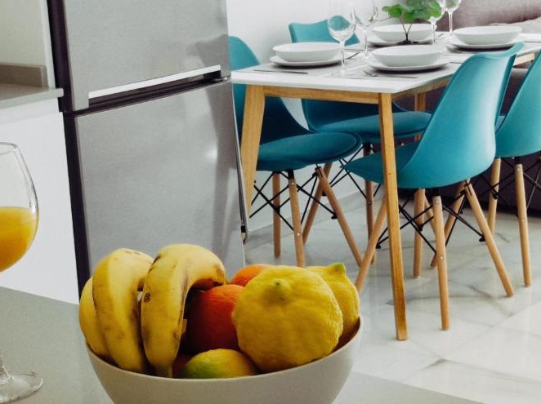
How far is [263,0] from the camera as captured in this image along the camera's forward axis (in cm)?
426

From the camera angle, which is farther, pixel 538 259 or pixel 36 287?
pixel 538 259

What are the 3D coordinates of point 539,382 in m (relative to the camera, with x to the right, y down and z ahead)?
(0.74, 0.50, 2.86)

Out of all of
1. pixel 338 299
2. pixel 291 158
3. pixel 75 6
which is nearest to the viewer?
pixel 338 299

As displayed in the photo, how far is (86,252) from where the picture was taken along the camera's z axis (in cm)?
289

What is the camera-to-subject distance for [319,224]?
451cm

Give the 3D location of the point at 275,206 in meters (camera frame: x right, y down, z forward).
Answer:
(0.02, 0.02, 4.02)

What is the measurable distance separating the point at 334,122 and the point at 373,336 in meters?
1.25

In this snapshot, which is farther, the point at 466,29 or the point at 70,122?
the point at 466,29

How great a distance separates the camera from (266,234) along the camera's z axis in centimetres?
436

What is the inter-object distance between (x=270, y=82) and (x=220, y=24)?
273mm

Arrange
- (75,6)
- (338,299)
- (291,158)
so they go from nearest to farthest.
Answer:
(338,299) → (75,6) → (291,158)

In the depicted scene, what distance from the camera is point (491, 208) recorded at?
12.6 ft

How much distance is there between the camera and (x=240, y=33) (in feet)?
13.7

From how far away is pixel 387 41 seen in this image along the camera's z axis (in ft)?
12.9

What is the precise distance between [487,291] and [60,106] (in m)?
1.63

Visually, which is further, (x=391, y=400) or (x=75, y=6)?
(x=75, y=6)

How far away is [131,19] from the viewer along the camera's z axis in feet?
9.47

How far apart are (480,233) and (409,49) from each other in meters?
0.95

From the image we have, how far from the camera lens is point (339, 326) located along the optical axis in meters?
0.74

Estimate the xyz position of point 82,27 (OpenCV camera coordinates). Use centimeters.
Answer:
(-50, -47, 276)

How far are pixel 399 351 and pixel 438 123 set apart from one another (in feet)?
2.28

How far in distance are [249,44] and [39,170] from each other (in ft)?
5.66
